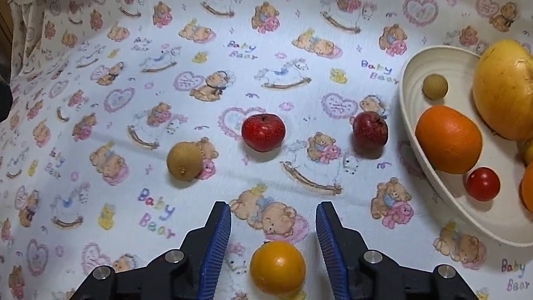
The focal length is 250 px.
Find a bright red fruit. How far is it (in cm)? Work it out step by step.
Pixel: (263, 131)
Endpoints: (241, 133), (285, 133)
Size in pixels = 285 - 241 = 44 px
True size ≈ 2.8 cm
Depth = focal length · true size / size in pixels = 250 · 2.8 / 44 = 15.9 cm
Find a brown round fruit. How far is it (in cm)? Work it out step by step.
Pixel: (185, 157)
Endpoints: (184, 141), (184, 181)
Size in pixels = 181 - 141 = 40 px
True size ≈ 2.5 cm
Depth = focal length · true size / size in pixels = 250 · 2.5 / 40 = 15.6 cm
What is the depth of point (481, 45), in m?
0.183
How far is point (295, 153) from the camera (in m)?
0.168
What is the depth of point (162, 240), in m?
0.138
